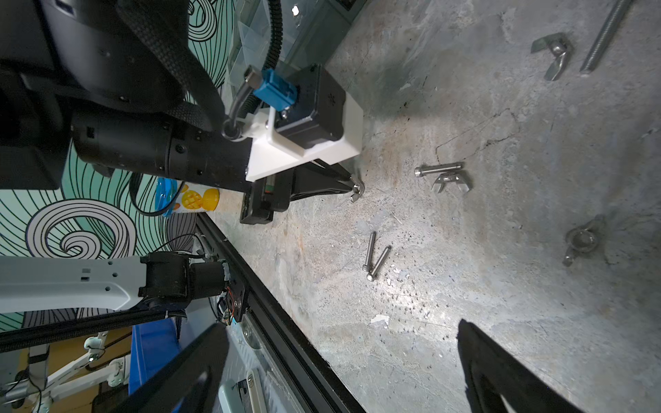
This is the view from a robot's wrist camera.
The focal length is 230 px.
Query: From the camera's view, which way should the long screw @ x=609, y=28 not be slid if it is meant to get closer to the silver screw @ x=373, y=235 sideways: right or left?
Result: right
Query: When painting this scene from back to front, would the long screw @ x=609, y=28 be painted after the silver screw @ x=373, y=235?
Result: yes
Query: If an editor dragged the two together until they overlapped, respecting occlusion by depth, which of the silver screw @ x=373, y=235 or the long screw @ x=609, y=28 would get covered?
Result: the silver screw
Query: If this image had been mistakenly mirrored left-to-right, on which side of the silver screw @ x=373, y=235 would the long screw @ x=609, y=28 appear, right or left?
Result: left
